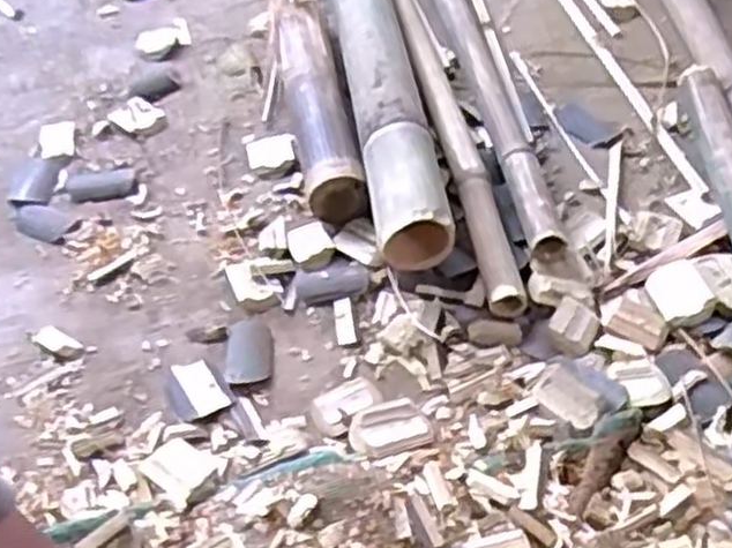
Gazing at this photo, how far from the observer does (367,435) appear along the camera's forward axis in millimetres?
703

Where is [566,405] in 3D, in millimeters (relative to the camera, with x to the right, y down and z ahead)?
(164, 109, 710)

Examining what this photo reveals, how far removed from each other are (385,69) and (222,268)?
267 mm

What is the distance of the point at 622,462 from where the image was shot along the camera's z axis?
26.43 inches

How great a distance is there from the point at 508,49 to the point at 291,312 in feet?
1.526

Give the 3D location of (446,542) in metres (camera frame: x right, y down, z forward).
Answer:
(0.059, 0.200, 0.636)

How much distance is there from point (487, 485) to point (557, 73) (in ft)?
1.795

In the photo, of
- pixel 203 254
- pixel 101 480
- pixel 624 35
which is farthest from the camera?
pixel 624 35

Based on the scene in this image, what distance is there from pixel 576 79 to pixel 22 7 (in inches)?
27.87

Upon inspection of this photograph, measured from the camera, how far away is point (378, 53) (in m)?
0.936

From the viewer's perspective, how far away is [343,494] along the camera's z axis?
65.9cm

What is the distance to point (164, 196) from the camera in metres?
0.913

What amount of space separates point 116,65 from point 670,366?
28.51 inches

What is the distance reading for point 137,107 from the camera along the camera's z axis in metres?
1.004

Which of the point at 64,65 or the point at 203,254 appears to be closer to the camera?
the point at 203,254

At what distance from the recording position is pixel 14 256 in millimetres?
861

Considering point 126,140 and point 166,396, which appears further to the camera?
point 126,140

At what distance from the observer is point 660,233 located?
2.759 feet

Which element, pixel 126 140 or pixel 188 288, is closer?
pixel 188 288

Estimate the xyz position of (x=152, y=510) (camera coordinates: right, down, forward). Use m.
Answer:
(-0.162, 0.181, 0.658)

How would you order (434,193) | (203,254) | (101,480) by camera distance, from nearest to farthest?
(101,480)
(434,193)
(203,254)

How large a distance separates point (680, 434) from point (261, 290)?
0.388 meters

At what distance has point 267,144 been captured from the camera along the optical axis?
0.954 m
